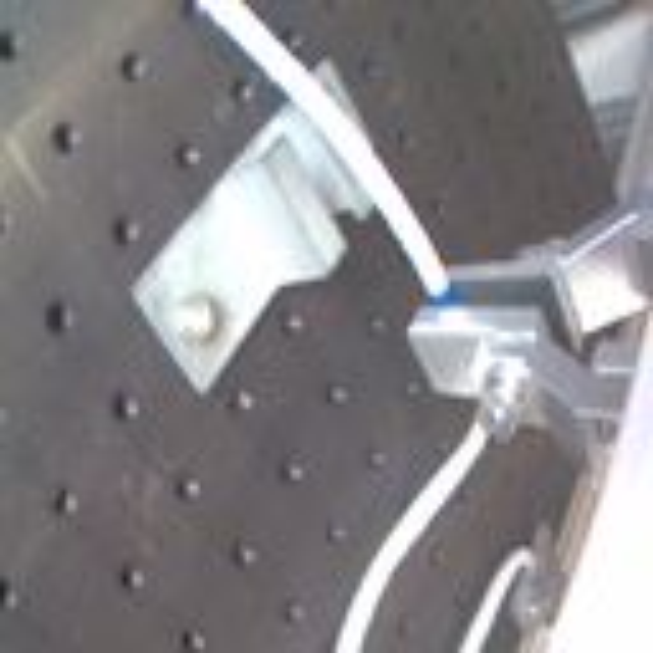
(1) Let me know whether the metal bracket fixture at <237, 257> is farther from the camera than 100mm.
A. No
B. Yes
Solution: B. Yes
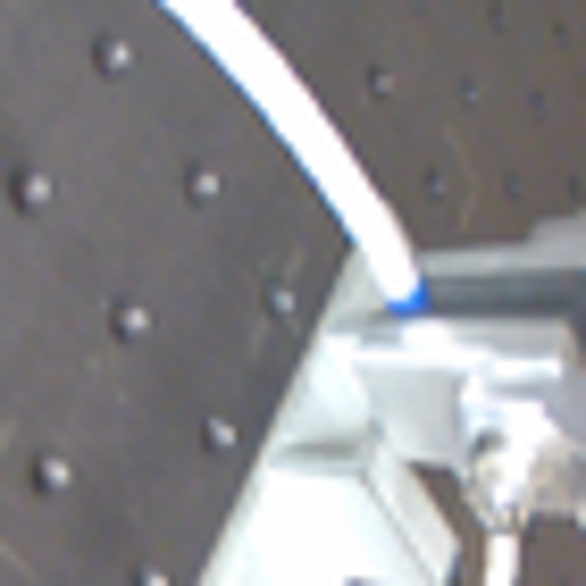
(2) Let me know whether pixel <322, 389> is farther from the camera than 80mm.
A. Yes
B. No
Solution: A. Yes
